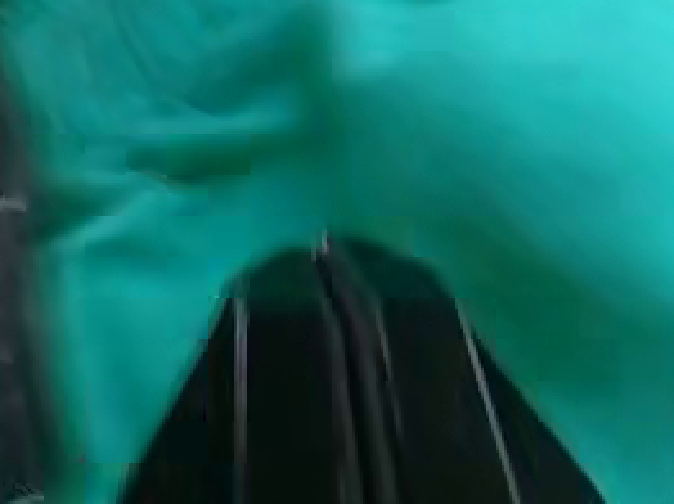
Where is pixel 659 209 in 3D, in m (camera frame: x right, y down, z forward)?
(0.025, -0.003, 0.082)

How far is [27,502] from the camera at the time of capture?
0.086 metres

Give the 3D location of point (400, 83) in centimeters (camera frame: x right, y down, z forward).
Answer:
(0.6, -1.6, 9.9)

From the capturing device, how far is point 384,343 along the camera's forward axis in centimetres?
7.3

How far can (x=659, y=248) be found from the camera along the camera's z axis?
7.9 cm

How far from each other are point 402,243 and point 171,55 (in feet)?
0.154

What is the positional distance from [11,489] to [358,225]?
41 mm

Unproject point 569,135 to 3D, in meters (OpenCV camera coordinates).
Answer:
(0.020, -0.010, 0.088)

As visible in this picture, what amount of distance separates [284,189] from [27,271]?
0.029 metres

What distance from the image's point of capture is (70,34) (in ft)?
0.425

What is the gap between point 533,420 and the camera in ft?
0.234

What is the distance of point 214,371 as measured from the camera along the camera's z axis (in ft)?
0.247

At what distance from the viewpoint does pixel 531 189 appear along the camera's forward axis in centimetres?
8.6

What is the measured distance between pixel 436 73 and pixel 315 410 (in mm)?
42

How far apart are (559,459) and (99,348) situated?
0.057 m

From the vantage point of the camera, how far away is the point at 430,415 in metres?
0.067

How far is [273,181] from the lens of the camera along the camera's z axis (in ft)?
0.366
